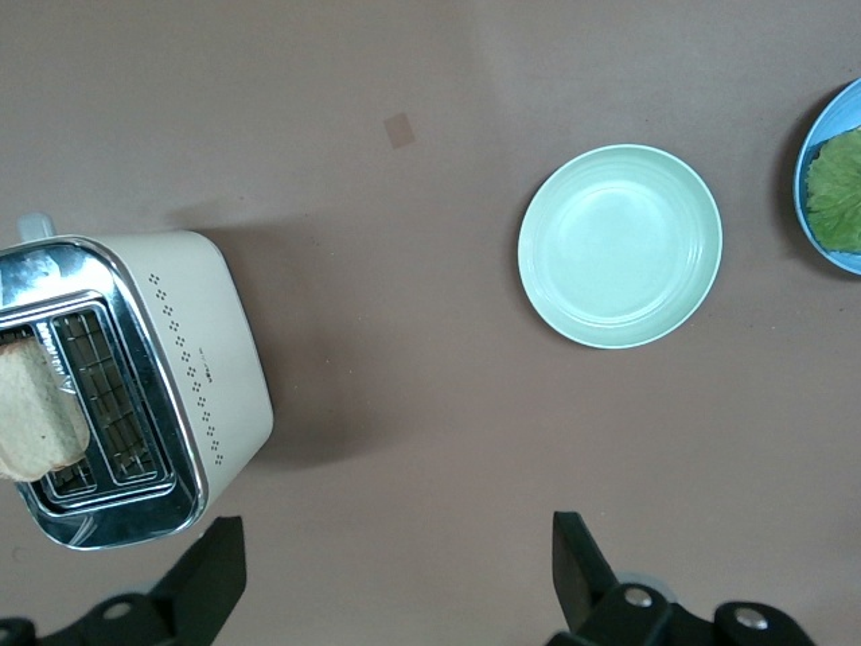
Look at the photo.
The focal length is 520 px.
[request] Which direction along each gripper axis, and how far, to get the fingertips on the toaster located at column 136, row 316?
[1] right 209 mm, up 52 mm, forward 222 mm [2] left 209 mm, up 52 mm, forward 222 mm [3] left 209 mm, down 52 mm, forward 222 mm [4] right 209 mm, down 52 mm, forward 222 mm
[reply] 2
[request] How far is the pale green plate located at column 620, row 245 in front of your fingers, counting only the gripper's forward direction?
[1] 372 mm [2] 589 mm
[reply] 1
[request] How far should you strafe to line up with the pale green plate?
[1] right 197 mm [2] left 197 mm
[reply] 1
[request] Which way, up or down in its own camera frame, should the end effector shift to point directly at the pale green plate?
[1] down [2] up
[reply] 2
